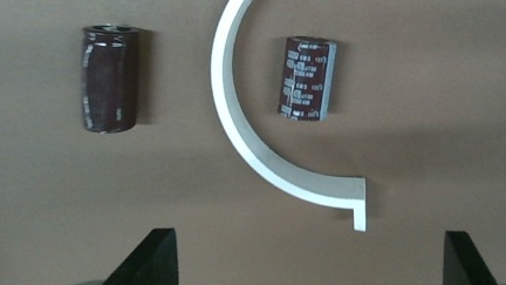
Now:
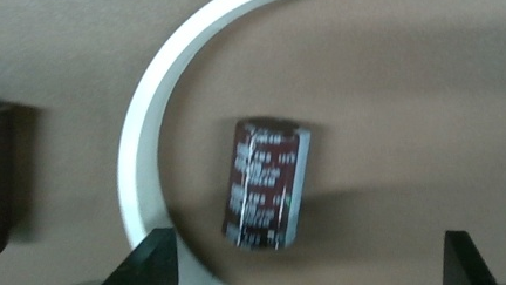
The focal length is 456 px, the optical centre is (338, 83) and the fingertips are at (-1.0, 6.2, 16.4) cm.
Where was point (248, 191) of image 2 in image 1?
[295, 81]
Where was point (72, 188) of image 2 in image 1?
[176, 86]
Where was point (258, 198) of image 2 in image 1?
[302, 86]
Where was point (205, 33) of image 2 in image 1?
out of view
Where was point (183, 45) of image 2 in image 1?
out of view
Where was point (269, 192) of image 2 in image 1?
[309, 82]
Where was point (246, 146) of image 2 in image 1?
[294, 51]
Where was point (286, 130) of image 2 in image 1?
[320, 42]
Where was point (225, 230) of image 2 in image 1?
[280, 108]
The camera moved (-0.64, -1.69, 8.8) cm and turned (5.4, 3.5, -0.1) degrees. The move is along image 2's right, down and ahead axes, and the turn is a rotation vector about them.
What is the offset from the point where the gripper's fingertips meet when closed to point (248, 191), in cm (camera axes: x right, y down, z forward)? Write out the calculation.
Match in image 1: (295, 81)
Lens distortion: small
Without the rotation = (295, 81) rotated by (-5.4, -3.5, 0.1) degrees = (266, 124)
Disparity in y = 124 - 191 = -67 px
Pixels from centre = 124 - 83 = 41 px
Depth = (focal length * move down - pixels from centre * move ahead) / disparity = (456 * (-1.69) - 41 * 8.8) / (-67) = (-770.64 - 360.8) / (-67) = -1131.44 / (-67) = 16.9 cm
Right of the camera = (x - centre x) * depth / focal length = (248 - 338) * 16.9 / 456 = -3.3 cm
Down from the camera = (y - centre y) * depth / focal length = (191 - 83) * 16.9 / 456 = 4.0 cm
From the fingertips = (right, down, depth) - fingertips = (-3.3, 4.0, 16.9) - (-1.0, 6.2, 16.4) = (-2.3, -2.2, 0.5) cm
Between the fingers? no
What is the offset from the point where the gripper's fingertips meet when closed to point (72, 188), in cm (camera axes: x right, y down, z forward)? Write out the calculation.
Match in image 1: (176, 86)
Lens distortion: small
Without the rotation = (176, 86) rotated by (-5.4, -3.5, 0.1) degrees = (143, 129)
Disparity in x = 143 - 72 = 71 px
Pixels from centre = 143 - 338 = -195 px
Depth = (focal length * move right - pixels from centre * move ahead) / disparity = (456 * (-0.64) - (-195) * 8.8) / 71 = (-291.84 - (-1716)) / 71 = 1424.16 / 71 = 20.1 cm
Right of the camera ≈ -11.9 cm
Down from the camera ≈ 4.7 cm
From the fingertips = (right, down, depth) - fingertips = (-11.9, 4.7, 20.1) - (-1.0, 6.2, 16.4) = (-10.9, -1.5, 3.7) cm
Between the fingers? no
